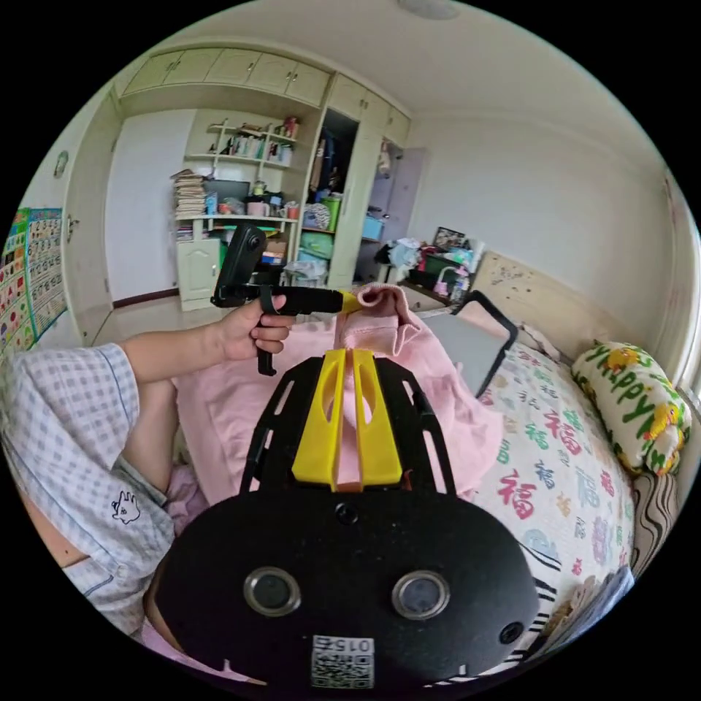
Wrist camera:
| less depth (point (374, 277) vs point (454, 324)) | point (454, 324) |
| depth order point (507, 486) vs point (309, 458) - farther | point (507, 486) |
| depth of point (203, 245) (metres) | 1.44 |
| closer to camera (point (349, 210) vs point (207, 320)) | point (207, 320) |
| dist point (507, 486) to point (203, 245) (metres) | 2.42 |
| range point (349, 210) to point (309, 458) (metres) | 2.61 |
